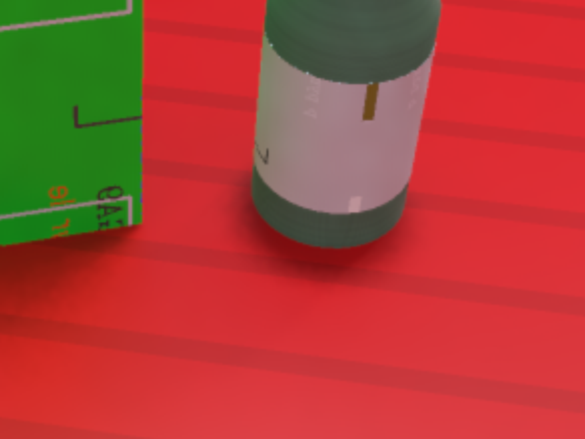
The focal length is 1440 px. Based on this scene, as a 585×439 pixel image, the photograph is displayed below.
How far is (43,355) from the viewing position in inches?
15.76

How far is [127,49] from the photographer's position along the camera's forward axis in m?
0.389

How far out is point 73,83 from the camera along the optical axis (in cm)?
39.2

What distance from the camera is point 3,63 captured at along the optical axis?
38.0 cm

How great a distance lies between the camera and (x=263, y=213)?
444 mm

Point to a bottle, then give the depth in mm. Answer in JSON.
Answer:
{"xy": [345, 63], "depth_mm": 388}

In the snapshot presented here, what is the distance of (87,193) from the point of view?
42.3 cm

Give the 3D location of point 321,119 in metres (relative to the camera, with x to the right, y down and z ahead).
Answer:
(0.008, -0.028, 0.403)

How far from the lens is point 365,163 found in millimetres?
415

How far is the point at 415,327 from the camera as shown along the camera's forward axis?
41.9 centimetres
